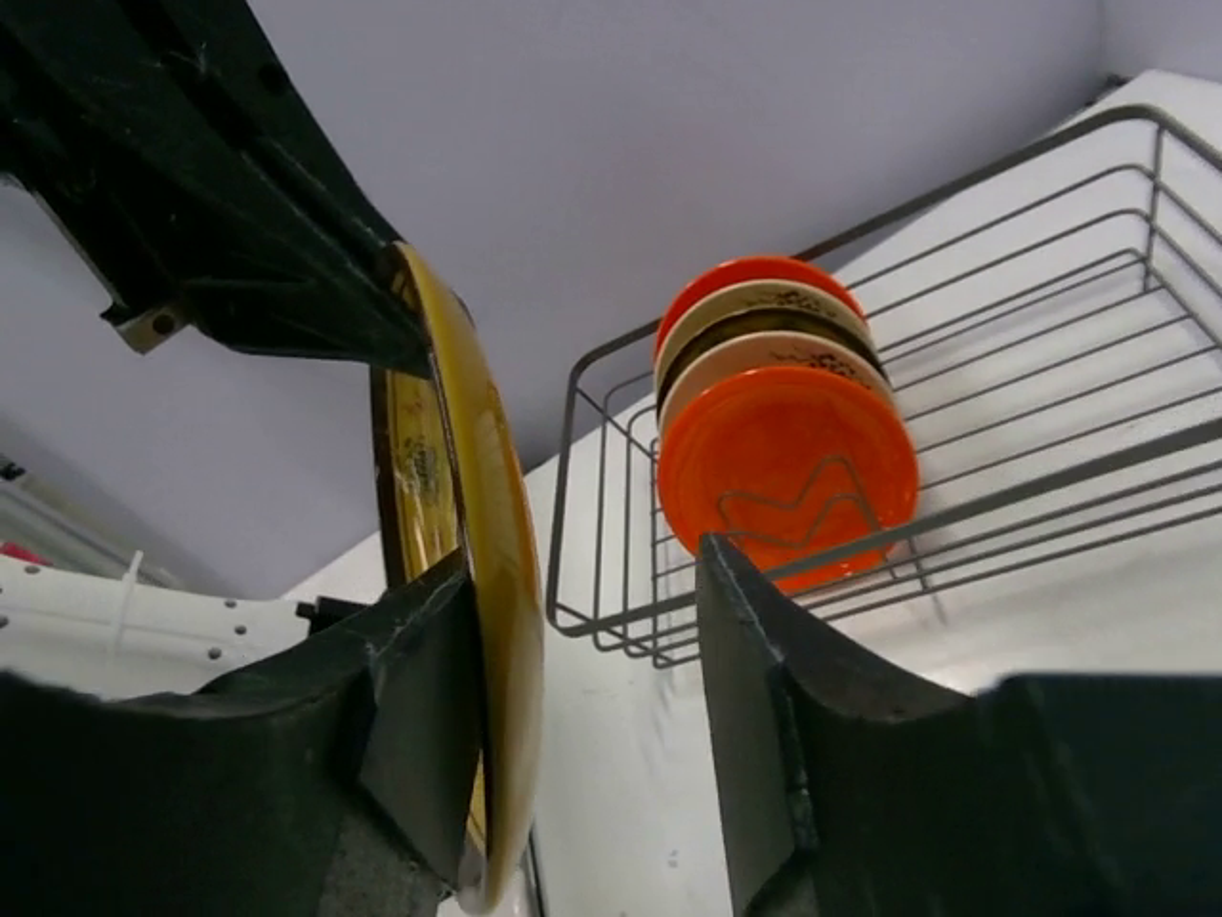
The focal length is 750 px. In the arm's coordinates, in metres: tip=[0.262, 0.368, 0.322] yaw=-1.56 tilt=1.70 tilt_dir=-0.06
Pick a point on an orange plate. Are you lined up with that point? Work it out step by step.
Orange plate: pixel (774, 444)
Where the gripper would land if it went straight down: (598, 549)
Offset right in the picture ≈ -0.004 m
Offset up in the picture ≈ 0.229 m
Picture right, in the arm's axes = (cos(yaw), sin(yaw)) = (cos(-1.56), sin(-1.56)) = (0.011, -1.000)
Picture up, in the arm's axes = (-sin(yaw), cos(yaw)) = (1.000, 0.011)
Move = offset right × picture right + offset up × picture up = -0.004 × (0.011, -1.000) + 0.229 × (1.000, 0.011) = (0.229, 0.007) m
Target = tip + move = (0.262, 0.368) + (0.229, 0.007) = (0.491, 0.375) m
Distance to move = √(0.229² + 0.007²) = 0.229 m
Lined up (within 0.02 m)? 0.229 ≥ 0.02, so no
